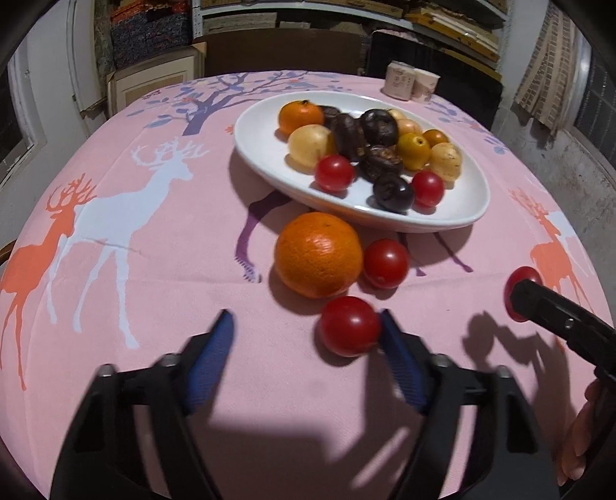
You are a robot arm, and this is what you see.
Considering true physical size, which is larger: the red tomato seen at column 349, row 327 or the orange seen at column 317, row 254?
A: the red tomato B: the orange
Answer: B: the orange
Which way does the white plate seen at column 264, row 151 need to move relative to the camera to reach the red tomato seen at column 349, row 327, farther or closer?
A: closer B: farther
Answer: A: closer
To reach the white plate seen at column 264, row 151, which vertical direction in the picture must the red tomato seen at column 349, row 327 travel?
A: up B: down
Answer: A: up
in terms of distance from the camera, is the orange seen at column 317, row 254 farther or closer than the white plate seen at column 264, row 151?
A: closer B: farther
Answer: A: closer
